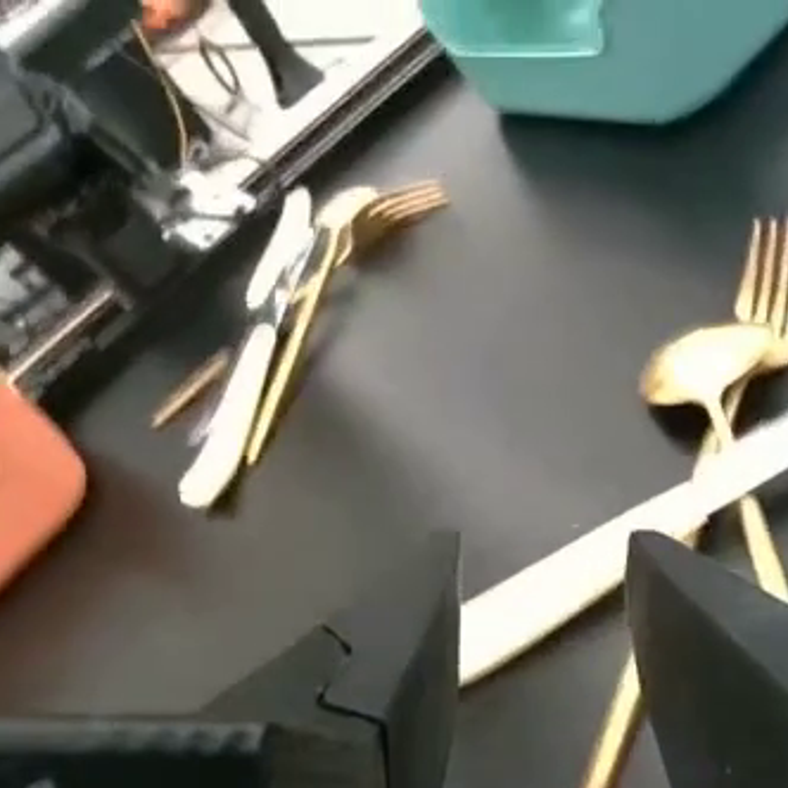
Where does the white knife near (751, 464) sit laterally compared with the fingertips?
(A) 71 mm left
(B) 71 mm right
(B) 71 mm right
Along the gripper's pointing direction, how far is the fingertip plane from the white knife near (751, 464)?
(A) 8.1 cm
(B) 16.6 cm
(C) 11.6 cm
(C) 11.6 cm
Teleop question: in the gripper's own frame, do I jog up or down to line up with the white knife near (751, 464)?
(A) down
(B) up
(A) down
